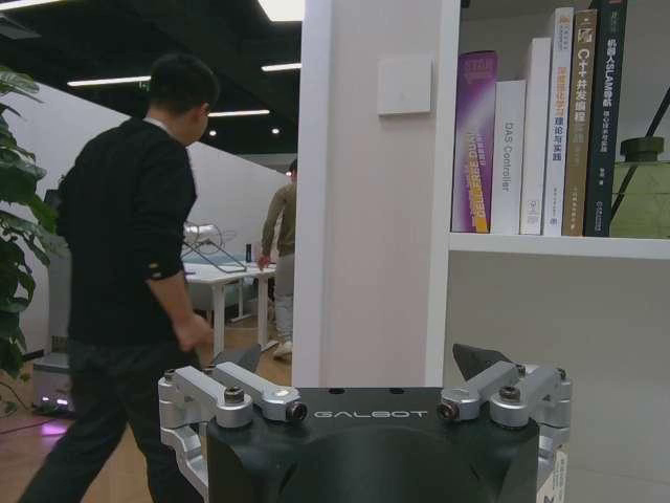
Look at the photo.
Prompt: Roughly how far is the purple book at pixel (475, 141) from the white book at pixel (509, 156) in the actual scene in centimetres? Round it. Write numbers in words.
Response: four centimetres

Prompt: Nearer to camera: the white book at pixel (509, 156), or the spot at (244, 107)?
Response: the white book at pixel (509, 156)

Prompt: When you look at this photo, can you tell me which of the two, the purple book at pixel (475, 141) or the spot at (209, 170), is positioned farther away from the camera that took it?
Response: the spot at (209, 170)

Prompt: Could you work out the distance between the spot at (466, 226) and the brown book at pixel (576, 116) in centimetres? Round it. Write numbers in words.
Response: sixteen centimetres

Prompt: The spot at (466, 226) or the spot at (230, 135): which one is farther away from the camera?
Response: the spot at (230, 135)

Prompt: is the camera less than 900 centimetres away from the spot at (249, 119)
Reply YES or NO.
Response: YES

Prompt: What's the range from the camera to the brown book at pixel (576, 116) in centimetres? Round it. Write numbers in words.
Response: forty-three centimetres

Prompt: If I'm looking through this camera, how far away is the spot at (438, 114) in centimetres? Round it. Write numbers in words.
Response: forty-one centimetres

